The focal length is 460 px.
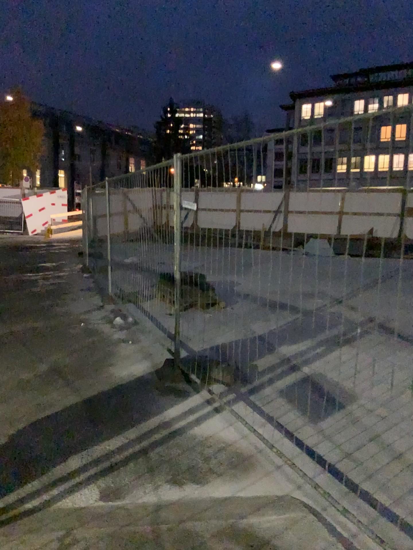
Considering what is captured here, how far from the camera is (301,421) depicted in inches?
131

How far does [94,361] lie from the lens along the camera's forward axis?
14.4 feet

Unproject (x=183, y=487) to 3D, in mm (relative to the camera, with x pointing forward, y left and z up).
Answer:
(2494, 124, -1195)

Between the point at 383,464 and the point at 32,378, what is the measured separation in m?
2.88

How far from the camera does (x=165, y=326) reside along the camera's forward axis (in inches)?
175

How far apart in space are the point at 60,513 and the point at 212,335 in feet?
5.08

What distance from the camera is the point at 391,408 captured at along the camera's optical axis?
3.47 m

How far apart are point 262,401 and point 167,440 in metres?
0.90

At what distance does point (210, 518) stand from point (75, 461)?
3.15 ft

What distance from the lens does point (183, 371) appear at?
4.00 metres

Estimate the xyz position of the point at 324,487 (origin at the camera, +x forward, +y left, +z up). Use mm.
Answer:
(2469, -643, -1183)

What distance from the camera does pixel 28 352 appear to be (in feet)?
15.2

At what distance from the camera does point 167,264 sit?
15.0ft

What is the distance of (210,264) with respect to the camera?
341 centimetres

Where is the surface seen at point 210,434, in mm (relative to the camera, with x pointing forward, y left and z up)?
(3082, -35, -1114)

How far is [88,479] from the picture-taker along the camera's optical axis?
2574mm

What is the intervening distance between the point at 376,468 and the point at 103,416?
186 cm
